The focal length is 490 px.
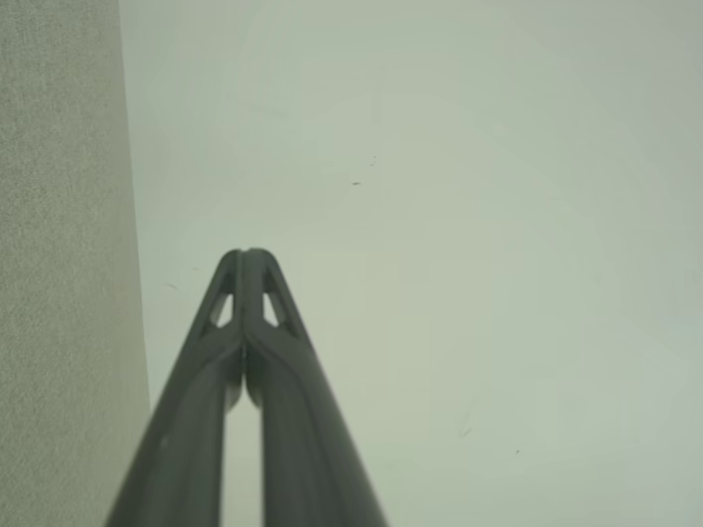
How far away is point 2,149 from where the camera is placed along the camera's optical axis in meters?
0.15

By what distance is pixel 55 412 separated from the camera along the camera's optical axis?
22.5 cm

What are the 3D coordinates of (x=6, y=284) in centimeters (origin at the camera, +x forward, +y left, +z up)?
(16.2, 13.1, -1.0)

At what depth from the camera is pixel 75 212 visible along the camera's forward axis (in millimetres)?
216

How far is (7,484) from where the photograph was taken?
0.19 meters

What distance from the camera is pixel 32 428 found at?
204mm

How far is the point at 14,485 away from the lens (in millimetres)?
191

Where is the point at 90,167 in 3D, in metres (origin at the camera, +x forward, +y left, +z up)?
(0.228, 0.135, 0.049)

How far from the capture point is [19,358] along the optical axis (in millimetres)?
180

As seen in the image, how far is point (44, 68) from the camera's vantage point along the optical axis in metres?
0.17

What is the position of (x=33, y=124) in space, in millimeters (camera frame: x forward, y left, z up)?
(167, 127, 55)

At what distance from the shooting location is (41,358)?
202mm
